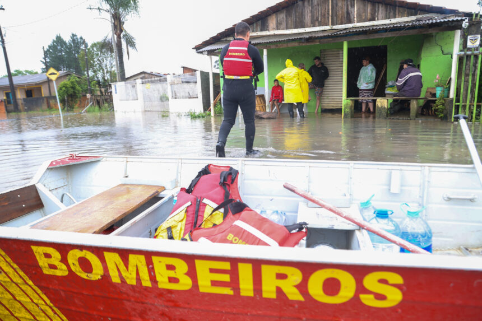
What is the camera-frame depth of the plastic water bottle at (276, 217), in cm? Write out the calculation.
Edges: (268, 215), (286, 219)
Physical span across the line of sight ≈ 16.6 cm
Apparent span = √((286 - 268)² + (219 - 215)²) = 18 px
Focal length ≈ 320 px
Distance from the camera = focal length · physical span / apparent span = 320 · 16.6 / 18 = 295.1 cm
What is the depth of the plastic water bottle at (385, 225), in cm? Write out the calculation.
Edges: (384, 208), (384, 251)
Physical span across the line of sight ≈ 32.9 cm
Apparent span = 251 - 208 = 43 px
Distance from the camera = focal length · physical span / apparent span = 320 · 32.9 / 43 = 244.8 cm
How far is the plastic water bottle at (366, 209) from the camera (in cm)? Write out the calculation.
Edges: (373, 194), (368, 221)
Physical span across the line of sight ≈ 23.7 cm
Apparent span = √((373 - 368)² + (221 - 194)²) = 27 px
Distance from the camera = focal length · physical span / apparent span = 320 · 23.7 / 27 = 280.9 cm
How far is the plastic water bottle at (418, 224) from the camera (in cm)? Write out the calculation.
Edges: (401, 203), (432, 252)
Physical span across the line of sight ≈ 41.9 cm
Apparent span = √((432 - 401)² + (252 - 203)²) = 58 px
Distance from the camera = focal length · physical span / apparent span = 320 · 41.9 / 58 = 231.2 cm
